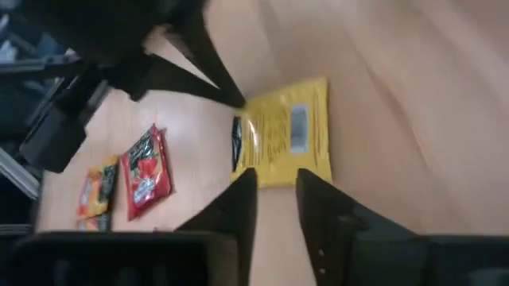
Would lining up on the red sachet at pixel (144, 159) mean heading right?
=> Nope.
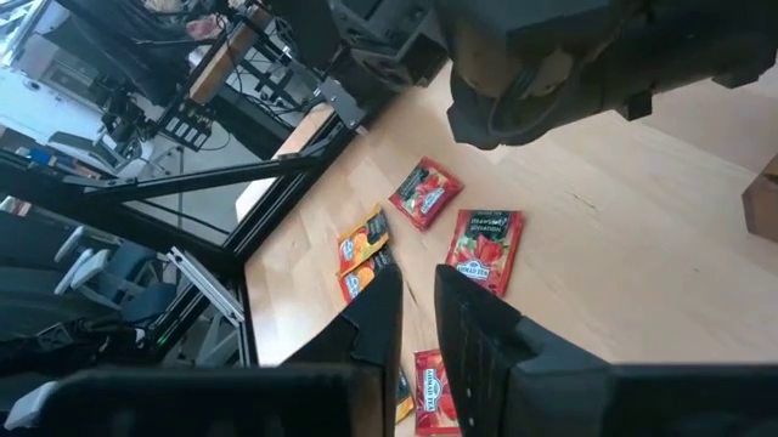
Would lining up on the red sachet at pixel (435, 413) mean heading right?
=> Yep.
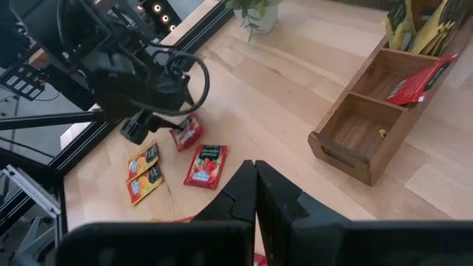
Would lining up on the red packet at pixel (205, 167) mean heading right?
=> Nope.
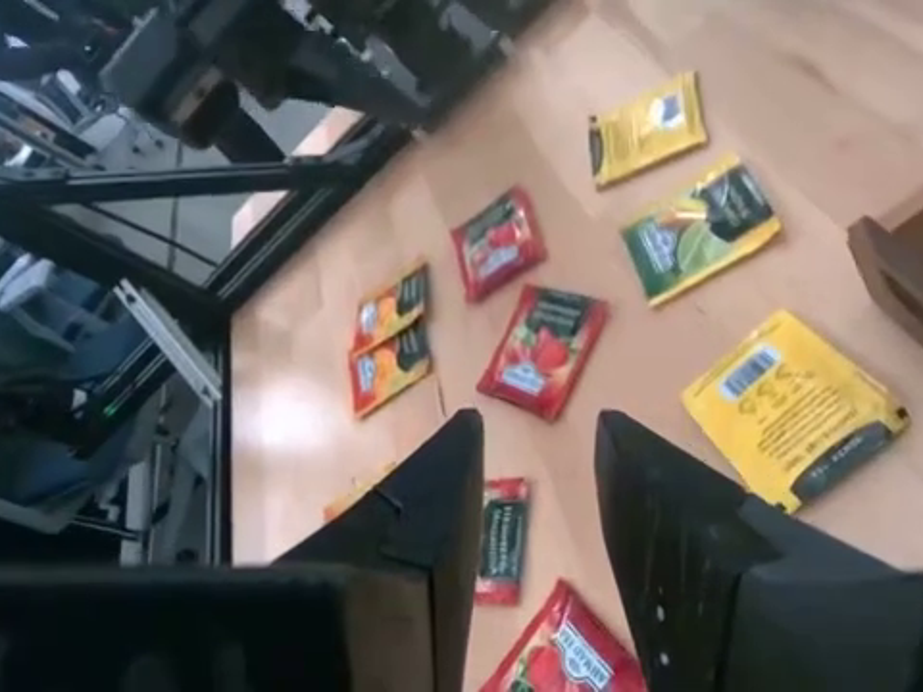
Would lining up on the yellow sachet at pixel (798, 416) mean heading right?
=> Yep.
